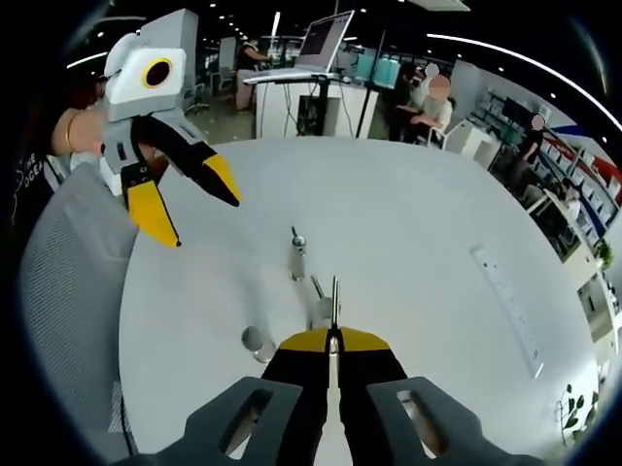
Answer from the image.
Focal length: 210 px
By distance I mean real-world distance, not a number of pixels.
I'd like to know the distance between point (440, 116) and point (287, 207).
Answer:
235.5 centimeters.
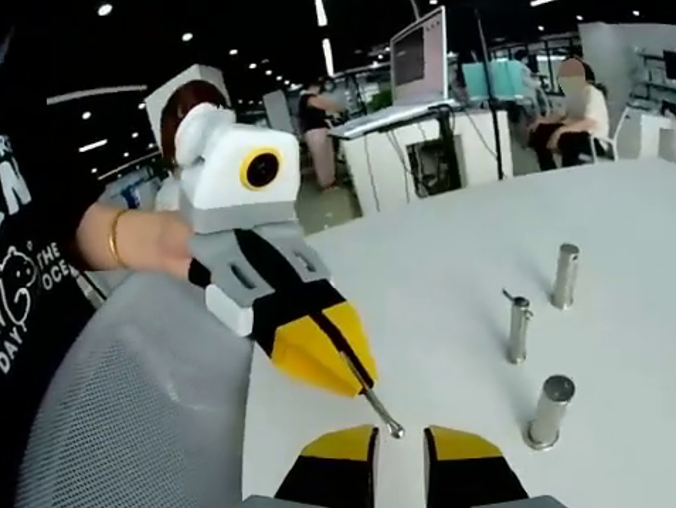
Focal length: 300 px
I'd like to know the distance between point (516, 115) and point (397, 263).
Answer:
405.4 centimeters.
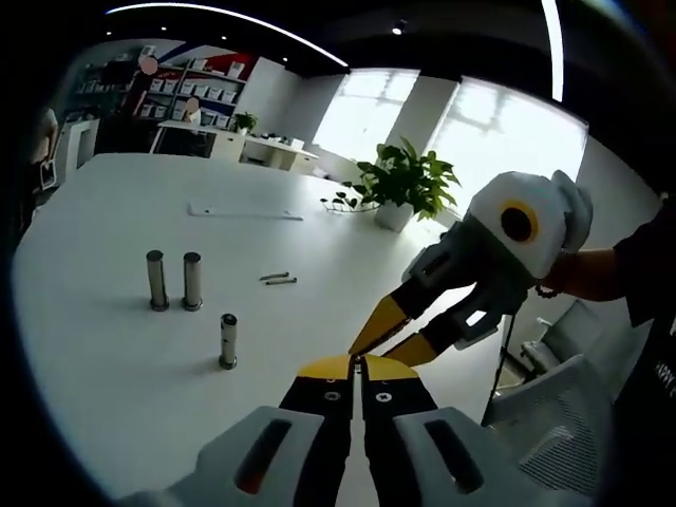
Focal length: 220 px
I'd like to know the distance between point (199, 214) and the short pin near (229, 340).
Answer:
33.7 centimeters.
